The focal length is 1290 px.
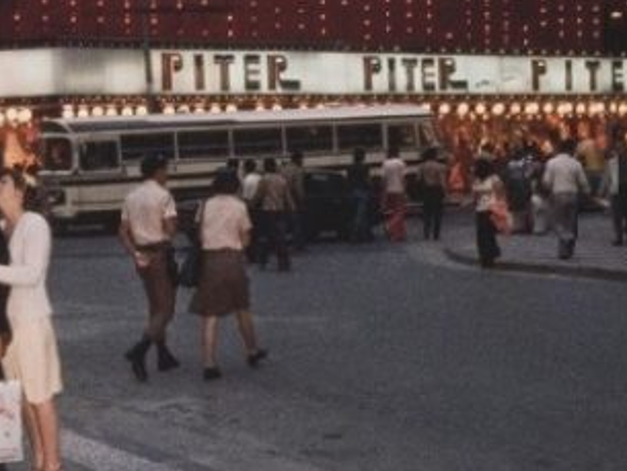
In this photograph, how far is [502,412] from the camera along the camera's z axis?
8269 mm

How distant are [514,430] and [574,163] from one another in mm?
10837

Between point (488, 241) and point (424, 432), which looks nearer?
point (424, 432)

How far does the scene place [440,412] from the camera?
8.32 m

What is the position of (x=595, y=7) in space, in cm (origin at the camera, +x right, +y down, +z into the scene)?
(1040, -845, 4835)

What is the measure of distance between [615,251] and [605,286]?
3661 mm

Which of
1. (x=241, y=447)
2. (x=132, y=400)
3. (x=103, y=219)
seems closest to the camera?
(x=241, y=447)

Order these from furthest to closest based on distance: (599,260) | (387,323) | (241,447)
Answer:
(599,260) > (387,323) > (241,447)

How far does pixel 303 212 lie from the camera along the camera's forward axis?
22.7 meters

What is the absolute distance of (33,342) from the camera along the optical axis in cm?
637

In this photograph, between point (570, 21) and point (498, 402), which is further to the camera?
point (570, 21)

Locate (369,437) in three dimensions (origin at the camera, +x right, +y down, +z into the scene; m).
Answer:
(0.32, 1.19, 7.66)

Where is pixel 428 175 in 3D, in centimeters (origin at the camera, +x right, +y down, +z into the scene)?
(209, -109, 2372)

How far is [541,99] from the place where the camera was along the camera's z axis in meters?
46.6

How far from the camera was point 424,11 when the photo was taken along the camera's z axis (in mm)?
43670

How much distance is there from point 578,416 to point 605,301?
591 cm

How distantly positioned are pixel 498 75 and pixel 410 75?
4.27 m

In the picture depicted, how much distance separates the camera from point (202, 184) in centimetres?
3079

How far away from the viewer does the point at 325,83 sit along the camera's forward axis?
40.4 meters

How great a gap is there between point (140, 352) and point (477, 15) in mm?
36942

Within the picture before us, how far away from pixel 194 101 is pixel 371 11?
7.57 m

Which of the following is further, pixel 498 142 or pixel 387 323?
pixel 498 142

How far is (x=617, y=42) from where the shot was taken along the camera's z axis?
29.1 metres
